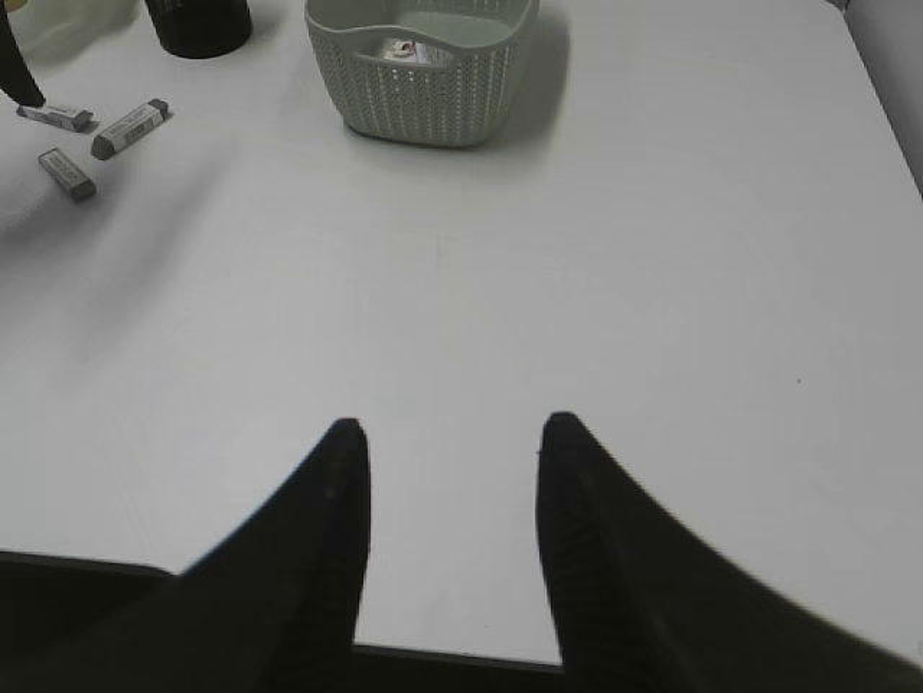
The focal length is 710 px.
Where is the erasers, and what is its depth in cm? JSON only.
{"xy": [134, 129], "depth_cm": 51.2}
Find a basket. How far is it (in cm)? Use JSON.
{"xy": [420, 74], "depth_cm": 45.5}
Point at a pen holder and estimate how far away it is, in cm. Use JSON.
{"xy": [199, 22], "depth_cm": 56.1}
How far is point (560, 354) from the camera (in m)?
0.403
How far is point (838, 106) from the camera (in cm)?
53.7
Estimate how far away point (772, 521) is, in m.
0.345
